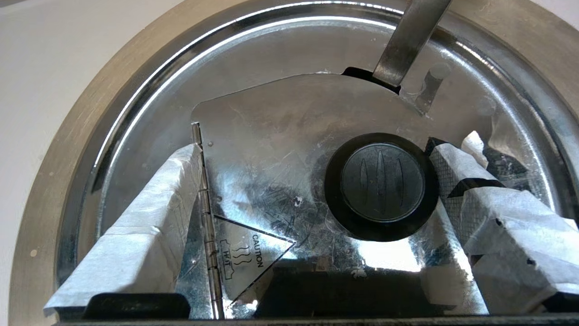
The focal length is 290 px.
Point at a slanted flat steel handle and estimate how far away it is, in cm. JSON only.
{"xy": [407, 40], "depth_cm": 13.0}
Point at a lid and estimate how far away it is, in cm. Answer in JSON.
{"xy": [280, 149], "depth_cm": 13.7}
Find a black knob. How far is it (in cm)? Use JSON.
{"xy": [381, 186], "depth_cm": 11.0}
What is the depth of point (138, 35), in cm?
17.7
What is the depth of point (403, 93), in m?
0.14
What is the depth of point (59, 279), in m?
0.14
